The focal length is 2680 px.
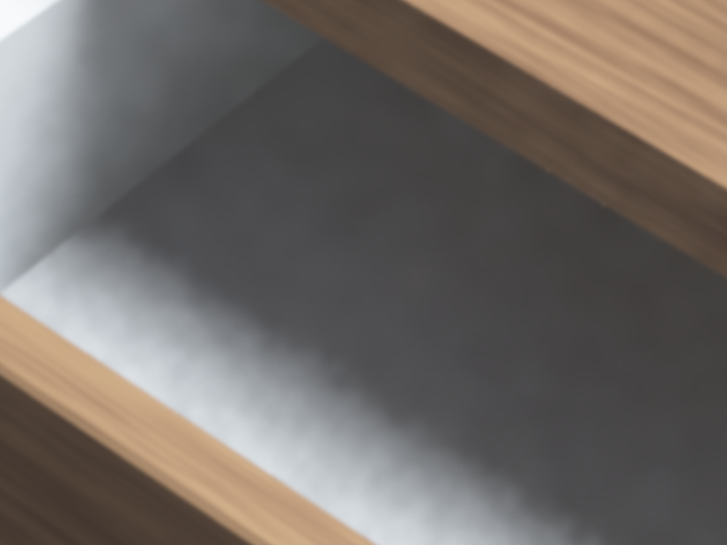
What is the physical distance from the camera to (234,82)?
0.56 m

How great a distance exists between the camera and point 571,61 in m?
0.42

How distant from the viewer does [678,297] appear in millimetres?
549

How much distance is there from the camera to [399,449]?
1.650ft

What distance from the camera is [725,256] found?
1.369 feet

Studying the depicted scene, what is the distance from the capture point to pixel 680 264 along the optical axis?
1.826 feet
